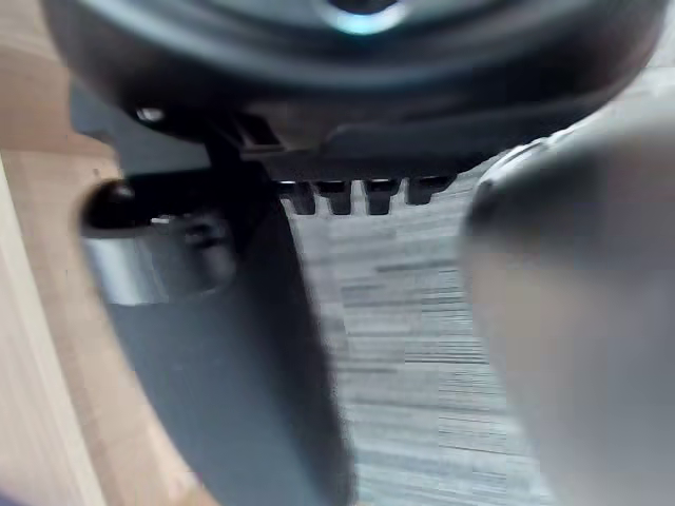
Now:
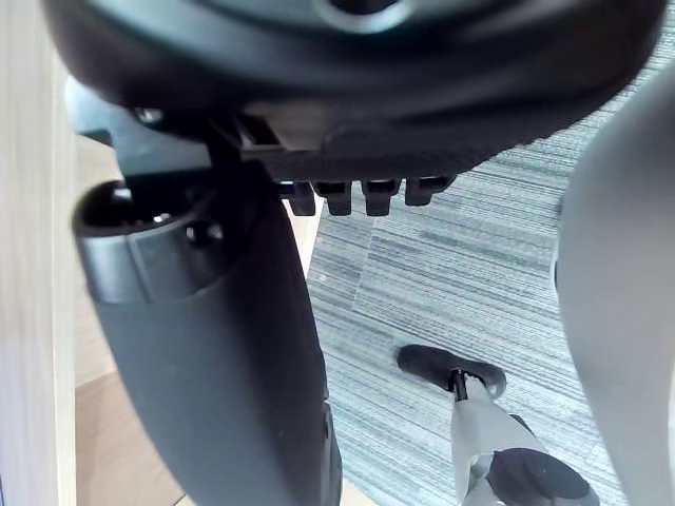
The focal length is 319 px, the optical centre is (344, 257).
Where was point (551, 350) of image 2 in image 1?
hidden
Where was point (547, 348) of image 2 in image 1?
hidden
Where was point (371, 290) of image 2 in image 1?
[360, 333]
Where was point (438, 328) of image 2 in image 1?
[428, 347]
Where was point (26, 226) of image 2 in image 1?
[23, 399]
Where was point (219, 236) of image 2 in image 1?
on the gripper
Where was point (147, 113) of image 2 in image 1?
on the gripper
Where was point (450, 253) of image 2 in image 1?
[408, 276]
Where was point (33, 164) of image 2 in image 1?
[14, 352]
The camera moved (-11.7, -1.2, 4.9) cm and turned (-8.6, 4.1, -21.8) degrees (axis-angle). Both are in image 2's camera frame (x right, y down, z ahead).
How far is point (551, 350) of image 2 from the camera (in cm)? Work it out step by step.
In image 1: hidden, so can't triangulate
Depth by eye: about 53.3 cm
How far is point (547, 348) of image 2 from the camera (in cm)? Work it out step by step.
In image 1: hidden, so can't triangulate
Depth by eye: about 53.4 cm
